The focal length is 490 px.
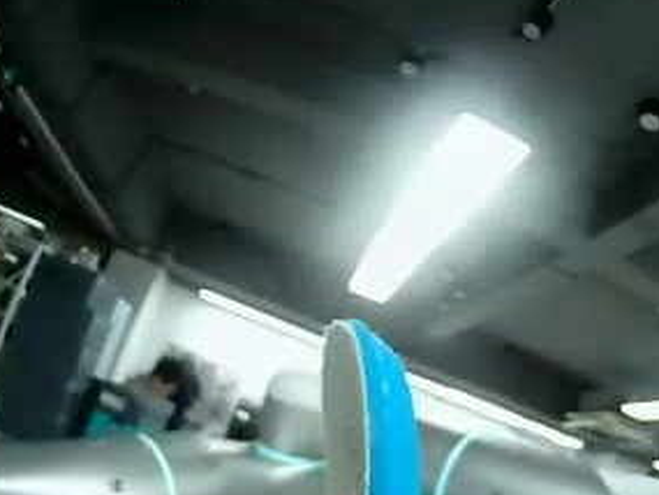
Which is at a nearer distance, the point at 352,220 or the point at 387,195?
the point at 387,195

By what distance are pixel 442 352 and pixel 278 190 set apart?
1.990 meters

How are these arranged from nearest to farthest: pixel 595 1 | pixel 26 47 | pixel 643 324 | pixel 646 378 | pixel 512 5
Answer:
1. pixel 595 1
2. pixel 512 5
3. pixel 26 47
4. pixel 643 324
5. pixel 646 378

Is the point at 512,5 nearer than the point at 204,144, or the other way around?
the point at 512,5

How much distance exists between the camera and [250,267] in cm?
440.8

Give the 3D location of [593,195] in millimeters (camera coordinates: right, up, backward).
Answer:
(1355, 327, -2301)

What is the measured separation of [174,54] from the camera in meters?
2.764

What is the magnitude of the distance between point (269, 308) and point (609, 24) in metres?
3.505

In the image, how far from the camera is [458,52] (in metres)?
2.031

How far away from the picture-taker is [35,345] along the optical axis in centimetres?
164.8

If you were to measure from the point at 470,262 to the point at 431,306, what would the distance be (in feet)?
2.144

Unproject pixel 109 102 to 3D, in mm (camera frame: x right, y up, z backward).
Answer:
(-1713, 1193, -3455)

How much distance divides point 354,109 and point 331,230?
1.278m

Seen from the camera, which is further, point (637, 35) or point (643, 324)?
point (643, 324)

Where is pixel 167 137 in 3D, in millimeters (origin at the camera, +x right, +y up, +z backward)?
(-1248, 884, -3593)

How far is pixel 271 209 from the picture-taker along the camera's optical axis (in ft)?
12.632

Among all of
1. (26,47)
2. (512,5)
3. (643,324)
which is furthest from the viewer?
(643,324)

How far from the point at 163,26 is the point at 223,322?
2.730 metres

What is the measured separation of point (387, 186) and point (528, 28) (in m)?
1.458

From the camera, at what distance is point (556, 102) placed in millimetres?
1989

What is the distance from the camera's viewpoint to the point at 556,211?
99.71 inches

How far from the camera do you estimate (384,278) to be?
3.153 meters

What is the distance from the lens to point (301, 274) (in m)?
4.413
